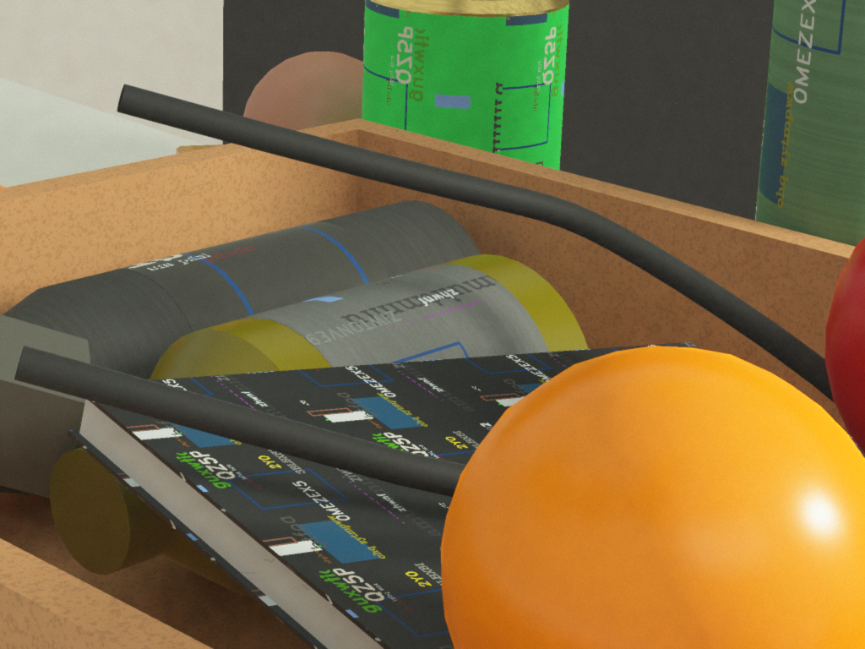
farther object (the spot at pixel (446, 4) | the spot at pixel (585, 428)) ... spot at pixel (446, 4)
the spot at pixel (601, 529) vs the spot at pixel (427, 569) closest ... spot at pixel (601, 529)
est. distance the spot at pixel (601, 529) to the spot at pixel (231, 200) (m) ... 0.365
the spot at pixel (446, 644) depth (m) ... 0.383
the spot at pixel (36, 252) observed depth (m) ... 0.617
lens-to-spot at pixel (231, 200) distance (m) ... 0.668
